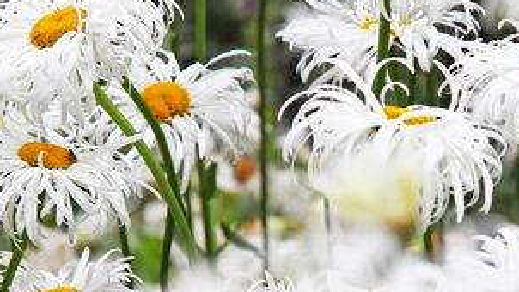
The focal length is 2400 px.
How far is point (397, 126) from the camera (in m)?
0.95
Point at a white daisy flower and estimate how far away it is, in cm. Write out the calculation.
Position in the image: (406, 134)
Opposite edges: (298, 112), (499, 174)
Apparent size = √((499 − 298)² + (174 − 112)²) = 210 px
Real size ≈ 8.3 cm
Distance from the camera = focal length × real size ÷ apparent size = 2400 × 8.3 ÷ 210 = 94.9 cm
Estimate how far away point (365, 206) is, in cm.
69.9
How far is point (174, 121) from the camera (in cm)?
109.8
